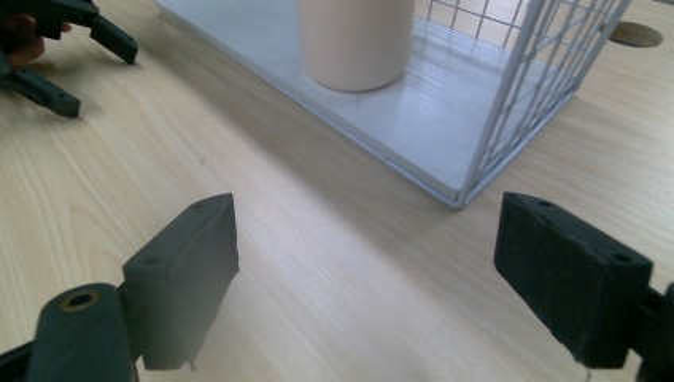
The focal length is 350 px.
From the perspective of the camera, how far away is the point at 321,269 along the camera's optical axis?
0.183 m

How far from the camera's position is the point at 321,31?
221 mm

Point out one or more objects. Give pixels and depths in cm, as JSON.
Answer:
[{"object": "smooth white floor panel", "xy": [414, 120], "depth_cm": 23.3}]

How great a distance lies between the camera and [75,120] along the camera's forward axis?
0.273 metres

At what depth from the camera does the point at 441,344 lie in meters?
0.157

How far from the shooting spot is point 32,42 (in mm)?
305

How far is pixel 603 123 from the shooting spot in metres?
0.245

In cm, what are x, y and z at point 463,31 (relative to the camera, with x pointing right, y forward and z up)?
(12.2, 33.0, 15.3)

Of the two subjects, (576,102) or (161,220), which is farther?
(576,102)

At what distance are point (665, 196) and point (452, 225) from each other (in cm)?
13.0

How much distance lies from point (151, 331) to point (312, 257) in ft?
0.405

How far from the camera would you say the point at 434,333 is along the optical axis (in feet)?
0.526

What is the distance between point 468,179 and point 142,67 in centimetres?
30.6

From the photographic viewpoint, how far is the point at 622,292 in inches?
2.56

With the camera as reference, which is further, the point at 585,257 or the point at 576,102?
the point at 576,102

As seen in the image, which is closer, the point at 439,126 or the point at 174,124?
the point at 439,126

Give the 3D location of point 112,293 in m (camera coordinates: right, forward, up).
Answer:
(-0.040, 0.062, -0.019)

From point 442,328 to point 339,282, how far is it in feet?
0.177
